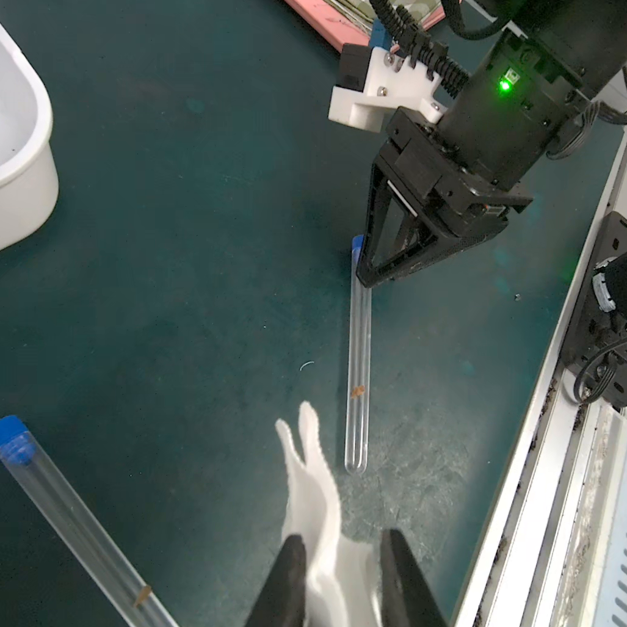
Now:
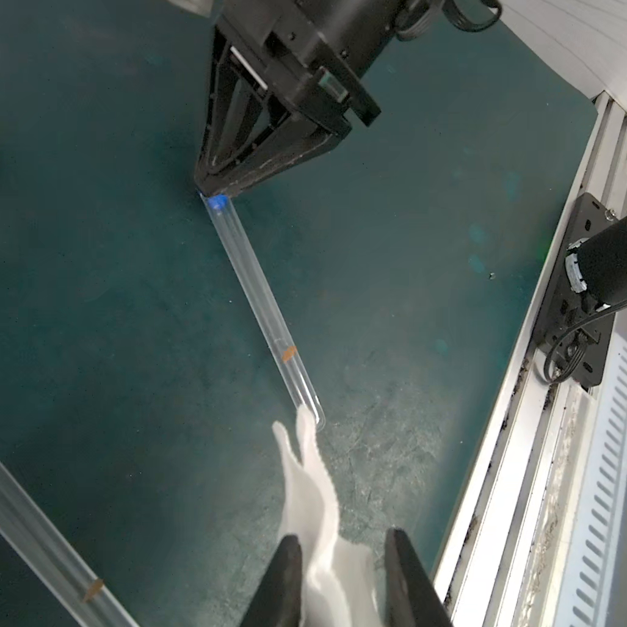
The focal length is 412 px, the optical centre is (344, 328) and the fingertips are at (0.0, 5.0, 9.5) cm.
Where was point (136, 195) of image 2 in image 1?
[181, 231]
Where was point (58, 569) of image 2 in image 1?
[112, 576]
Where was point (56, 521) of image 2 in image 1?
[111, 531]
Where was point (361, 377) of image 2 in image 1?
[388, 398]
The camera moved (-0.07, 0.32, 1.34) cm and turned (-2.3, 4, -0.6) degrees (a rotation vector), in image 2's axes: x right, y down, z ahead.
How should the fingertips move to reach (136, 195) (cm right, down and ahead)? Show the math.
Match in image 1: (181, 231)
Lens distortion: small, but non-square pixels can throw off triangulation
Estimated depth ≈ 25.3 cm
Right of the camera ≈ -12.8 cm
Down from the camera ≈ -7.6 cm
Offset = (right, down, depth) - fingertips = (-12.8, -7.6, 25.3) - (0.0, 5.0, 9.5) = (-12.8, -12.6, 15.8) cm
Would the fingertips close on that exact spot? no
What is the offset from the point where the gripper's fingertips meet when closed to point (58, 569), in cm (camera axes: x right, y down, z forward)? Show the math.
Match in image 1: (112, 576)
Lens distortion: small
Corrected for the turn = (112, 576) rotated by (2.3, -4, 0.6) degrees = (76, 561)
Disparity in x = 76 - 58 = 18 px
Pixels from centre = 76 - 344 = -268 px
Depth = (focal length × move right - pixels from centre × move ahead) / disparity = (412 × (-0.07) - (-268) × 1.34) / 18 = (-28.84 - (-359.12)) / 18 = 330.28 / 18 = 18.3 cm
Right of the camera ≈ -12.7 cm
Down from the camera ≈ 10.1 cm
Offset = (right, down, depth) - fingertips = (-12.7, 10.1, 18.3) - (0.0, 5.0, 9.5) = (-12.7, 5.1, 8.8) cm
Would the fingertips close on that exact spot? no
